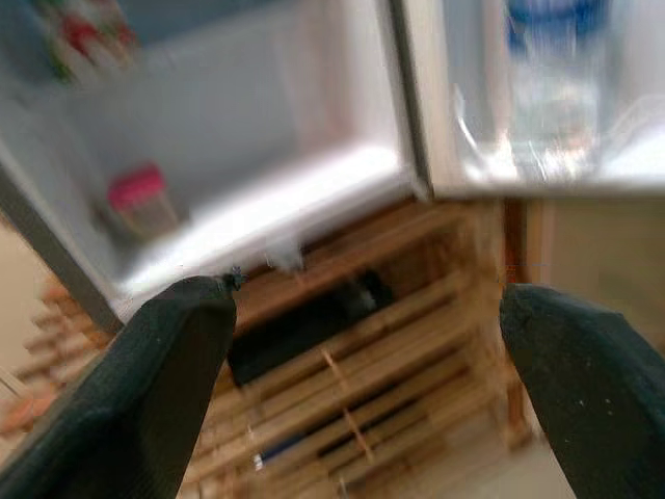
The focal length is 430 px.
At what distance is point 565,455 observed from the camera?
77mm

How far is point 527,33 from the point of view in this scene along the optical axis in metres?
0.271

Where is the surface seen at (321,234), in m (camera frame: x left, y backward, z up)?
(0.017, -0.497, 0.018)

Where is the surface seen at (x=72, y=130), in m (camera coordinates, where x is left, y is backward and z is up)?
(0.315, -0.499, 0.142)

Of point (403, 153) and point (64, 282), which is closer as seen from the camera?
point (64, 282)

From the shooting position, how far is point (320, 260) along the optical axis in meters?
0.475

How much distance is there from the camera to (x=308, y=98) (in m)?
0.617

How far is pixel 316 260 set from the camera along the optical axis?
1.565ft

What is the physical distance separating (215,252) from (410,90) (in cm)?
27.0

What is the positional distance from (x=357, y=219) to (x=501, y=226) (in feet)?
0.711

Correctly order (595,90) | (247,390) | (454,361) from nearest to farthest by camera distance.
(595,90) → (247,390) → (454,361)

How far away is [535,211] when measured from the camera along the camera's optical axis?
0.534 m

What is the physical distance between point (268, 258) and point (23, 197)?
0.768ft

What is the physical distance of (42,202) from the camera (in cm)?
36.9

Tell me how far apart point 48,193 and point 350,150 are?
355mm

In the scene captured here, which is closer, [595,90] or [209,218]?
[595,90]

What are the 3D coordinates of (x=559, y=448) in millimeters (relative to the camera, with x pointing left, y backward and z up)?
(-42, -79, -38)

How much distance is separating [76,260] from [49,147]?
12.8cm

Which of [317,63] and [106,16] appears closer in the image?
[106,16]

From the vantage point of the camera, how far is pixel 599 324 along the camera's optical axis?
71 mm

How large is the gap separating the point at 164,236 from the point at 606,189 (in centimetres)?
45.7

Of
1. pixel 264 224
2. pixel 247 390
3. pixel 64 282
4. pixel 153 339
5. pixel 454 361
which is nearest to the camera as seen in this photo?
pixel 153 339

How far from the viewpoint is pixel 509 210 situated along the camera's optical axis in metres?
0.558
